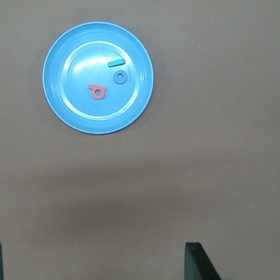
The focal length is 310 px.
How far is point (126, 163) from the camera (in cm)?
59.4
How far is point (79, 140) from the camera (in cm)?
58.8
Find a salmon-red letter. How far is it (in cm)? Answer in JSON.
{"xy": [97, 91], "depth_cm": 57.1}
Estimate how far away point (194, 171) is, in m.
0.596
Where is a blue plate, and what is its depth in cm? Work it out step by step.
Position in the image: (72, 105)
Opposite edges: (98, 21), (98, 134)
Apparent size = 134 - 21 = 113 px
True size ≈ 19.9 cm
Distance from the camera = focal length * true size / apparent size = 310 * 19.9 / 113 = 54.6 cm
